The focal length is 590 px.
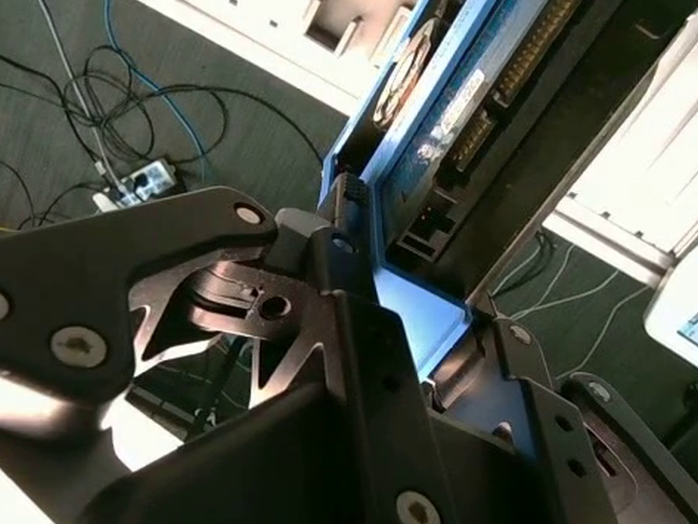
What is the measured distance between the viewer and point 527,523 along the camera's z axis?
0.083 meters

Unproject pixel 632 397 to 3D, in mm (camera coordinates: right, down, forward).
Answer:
(787, 378, 1613)

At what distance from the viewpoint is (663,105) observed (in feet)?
1.695

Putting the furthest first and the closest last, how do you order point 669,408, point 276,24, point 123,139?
point 669,408, point 123,139, point 276,24

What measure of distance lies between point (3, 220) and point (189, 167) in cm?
55.5

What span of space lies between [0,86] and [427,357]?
159.0 centimetres

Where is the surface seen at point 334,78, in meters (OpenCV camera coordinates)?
(-0.014, -0.166, 0.534)

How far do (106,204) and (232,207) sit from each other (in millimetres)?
1529

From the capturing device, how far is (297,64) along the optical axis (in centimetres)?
53.4

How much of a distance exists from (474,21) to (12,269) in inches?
4.22

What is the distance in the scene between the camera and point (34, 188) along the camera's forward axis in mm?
1513

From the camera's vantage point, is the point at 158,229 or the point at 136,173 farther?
the point at 136,173

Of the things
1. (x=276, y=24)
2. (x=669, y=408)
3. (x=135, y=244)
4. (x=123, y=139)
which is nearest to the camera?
(x=135, y=244)

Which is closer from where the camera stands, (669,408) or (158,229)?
(158,229)

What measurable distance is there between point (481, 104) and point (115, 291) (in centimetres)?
8.4

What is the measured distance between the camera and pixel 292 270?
0.112 metres

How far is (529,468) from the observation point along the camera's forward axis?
0.296 feet

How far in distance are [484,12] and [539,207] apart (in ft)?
0.148

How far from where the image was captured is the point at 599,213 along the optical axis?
1.860ft

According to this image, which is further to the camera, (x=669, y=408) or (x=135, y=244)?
(x=669, y=408)

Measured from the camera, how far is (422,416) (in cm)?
8.3

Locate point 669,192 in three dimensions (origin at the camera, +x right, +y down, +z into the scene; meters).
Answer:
(0.301, -0.065, 0.551)

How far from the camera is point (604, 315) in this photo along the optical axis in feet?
4.958
